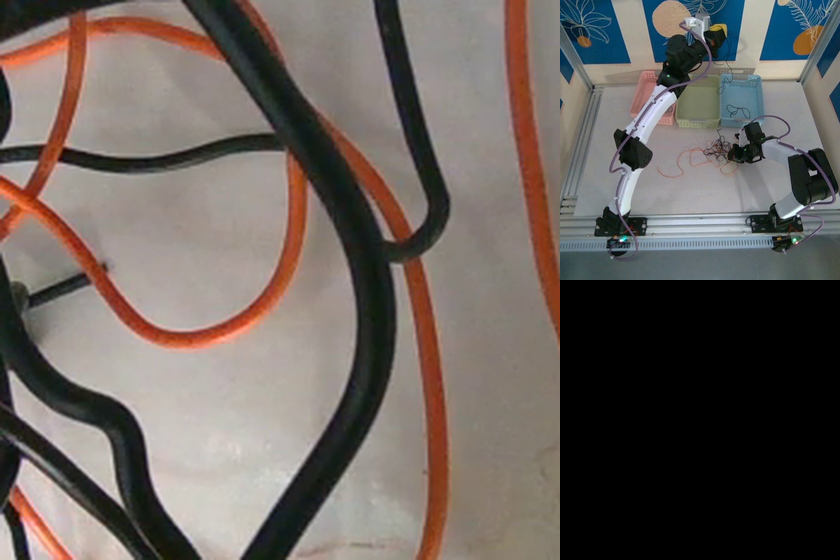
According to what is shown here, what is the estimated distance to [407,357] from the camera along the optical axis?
0.100 meters

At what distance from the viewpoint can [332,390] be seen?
0.105m

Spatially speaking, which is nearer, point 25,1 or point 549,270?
point 25,1

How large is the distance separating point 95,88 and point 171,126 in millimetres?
12

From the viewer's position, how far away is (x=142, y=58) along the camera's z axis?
10.9cm

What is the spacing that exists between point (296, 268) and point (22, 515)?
0.062 m

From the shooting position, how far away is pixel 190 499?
12.0 centimetres

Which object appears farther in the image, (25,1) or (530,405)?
(530,405)

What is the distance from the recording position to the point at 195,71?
105 millimetres

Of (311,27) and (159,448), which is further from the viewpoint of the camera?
(159,448)

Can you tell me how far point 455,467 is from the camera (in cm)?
10.0

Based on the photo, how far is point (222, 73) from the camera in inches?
4.08

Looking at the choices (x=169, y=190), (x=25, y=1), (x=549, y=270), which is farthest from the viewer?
(x=169, y=190)

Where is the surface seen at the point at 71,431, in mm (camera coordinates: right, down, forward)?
(-29, 21, 127)

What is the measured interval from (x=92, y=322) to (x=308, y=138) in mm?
65

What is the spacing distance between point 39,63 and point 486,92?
0.057 metres

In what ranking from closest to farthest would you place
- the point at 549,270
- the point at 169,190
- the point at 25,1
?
the point at 25,1 < the point at 549,270 < the point at 169,190

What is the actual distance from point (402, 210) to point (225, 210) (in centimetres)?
2.2

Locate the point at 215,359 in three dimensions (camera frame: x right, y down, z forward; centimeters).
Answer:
(-0.8, 1.0, 11.3)

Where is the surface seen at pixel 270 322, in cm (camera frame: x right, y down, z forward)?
(-0.1, 0.5, 10.8)

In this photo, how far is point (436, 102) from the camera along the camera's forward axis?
0.092m

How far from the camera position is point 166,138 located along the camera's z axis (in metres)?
0.109
